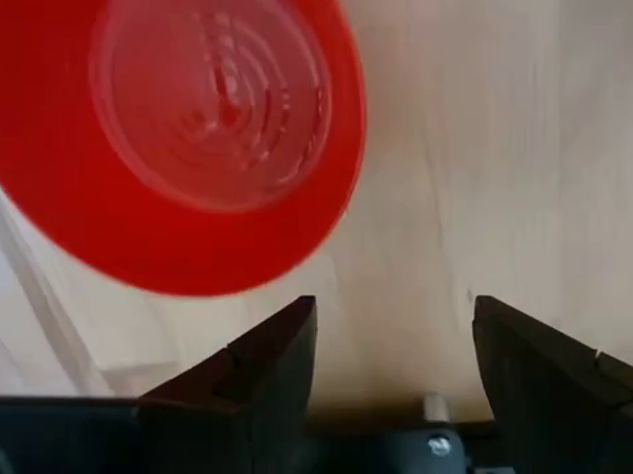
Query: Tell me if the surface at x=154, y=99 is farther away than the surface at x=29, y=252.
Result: no
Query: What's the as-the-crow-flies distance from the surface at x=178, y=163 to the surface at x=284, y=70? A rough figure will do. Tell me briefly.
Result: approx 57 mm
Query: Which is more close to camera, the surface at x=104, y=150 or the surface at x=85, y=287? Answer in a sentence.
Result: The surface at x=104, y=150 sits closer.
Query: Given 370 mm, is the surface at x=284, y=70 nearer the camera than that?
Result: yes
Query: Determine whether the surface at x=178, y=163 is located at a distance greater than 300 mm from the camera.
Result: no
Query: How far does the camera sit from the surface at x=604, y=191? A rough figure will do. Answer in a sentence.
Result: It's about 158 mm away.
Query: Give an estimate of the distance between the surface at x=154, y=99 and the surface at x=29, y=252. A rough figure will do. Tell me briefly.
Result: About 102 mm apart.
